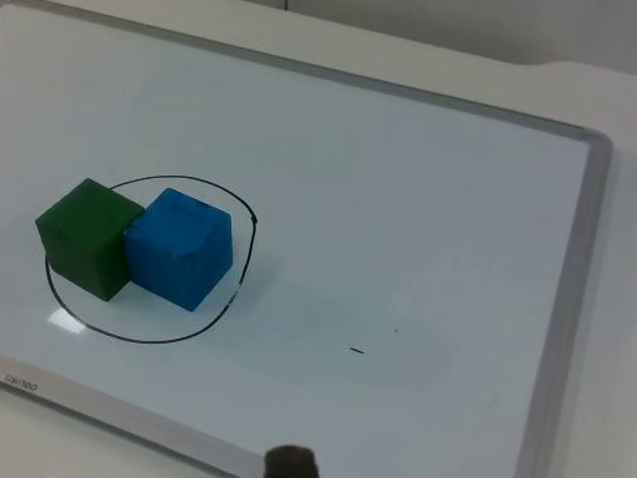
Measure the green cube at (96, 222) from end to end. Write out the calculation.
Real size ≈ 6.4 cm
Edges: (66, 278), (113, 193)
Size in pixels = √((113 − 66)² + (278 − 193)²) = 97 px
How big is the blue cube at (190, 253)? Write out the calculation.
Real size ≈ 6.9 cm
Edges: (132, 224), (225, 270)
Size in pixels = √((225 − 132)² + (270 − 224)²) = 104 px
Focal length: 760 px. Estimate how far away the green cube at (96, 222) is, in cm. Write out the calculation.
Depth = focal length × real size ÷ size in pixels = 760 × 6.4 ÷ 97 = 50.1 cm
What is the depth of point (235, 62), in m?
0.673
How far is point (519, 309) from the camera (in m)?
0.485
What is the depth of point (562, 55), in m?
0.694
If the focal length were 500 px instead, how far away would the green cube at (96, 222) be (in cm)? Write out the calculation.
Depth = focal length × real size ÷ size in pixels = 500 × 6.4 ÷ 97 = 33.0 cm
